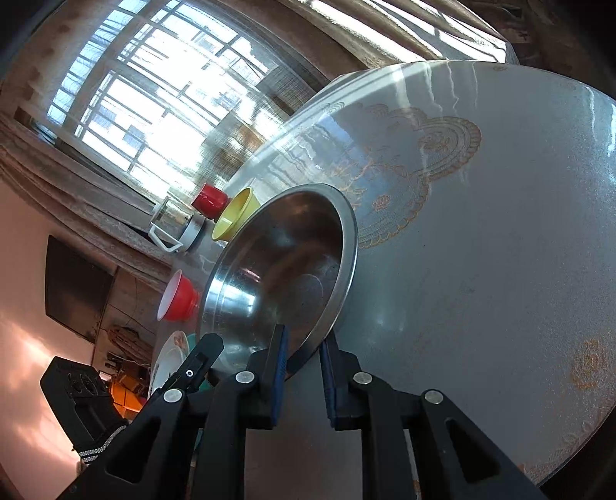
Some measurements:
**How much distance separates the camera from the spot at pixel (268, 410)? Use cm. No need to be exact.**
About 7 centimeters.

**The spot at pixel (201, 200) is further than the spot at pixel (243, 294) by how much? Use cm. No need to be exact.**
About 37 centimeters.

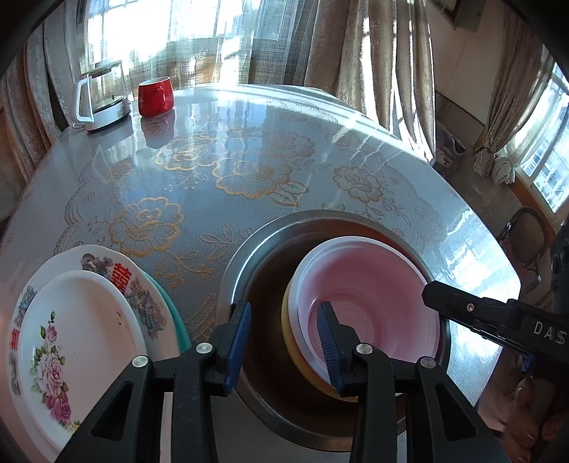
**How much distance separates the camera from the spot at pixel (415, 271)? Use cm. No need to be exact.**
About 14 centimeters.

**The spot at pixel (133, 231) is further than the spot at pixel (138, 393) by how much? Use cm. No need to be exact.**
About 15 centimeters.

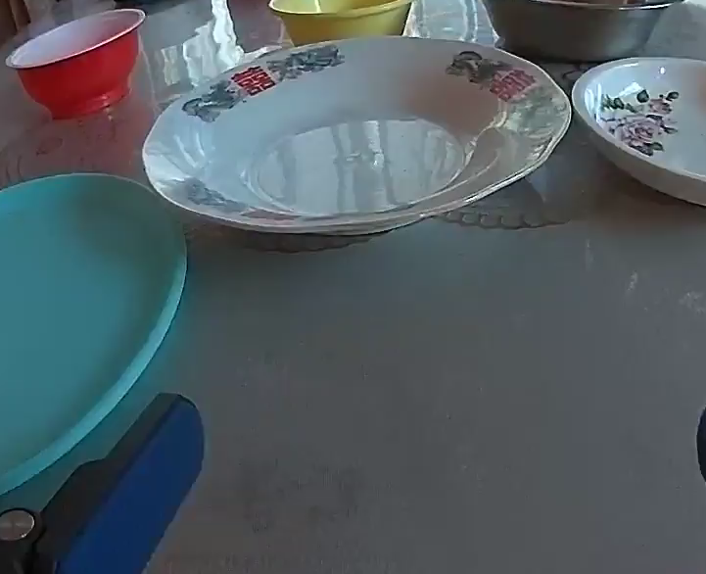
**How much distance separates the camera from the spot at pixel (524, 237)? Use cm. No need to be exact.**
About 24 centimeters.

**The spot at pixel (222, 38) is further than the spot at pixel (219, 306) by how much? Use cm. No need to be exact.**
About 26 centimeters.

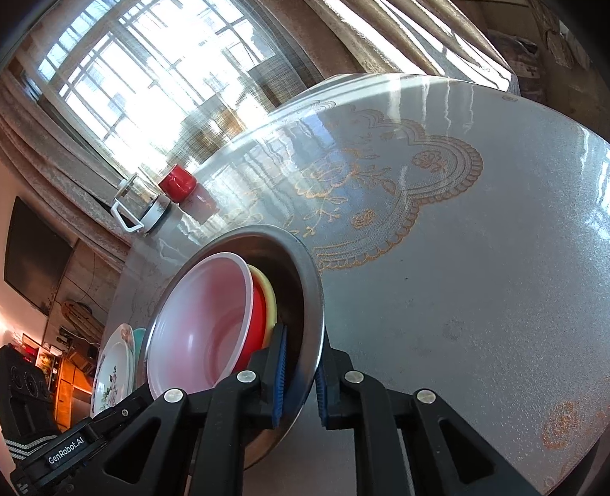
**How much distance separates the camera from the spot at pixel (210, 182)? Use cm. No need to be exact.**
About 54 centimeters.

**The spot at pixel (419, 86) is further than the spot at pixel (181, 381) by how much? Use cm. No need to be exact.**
About 19 centimeters.

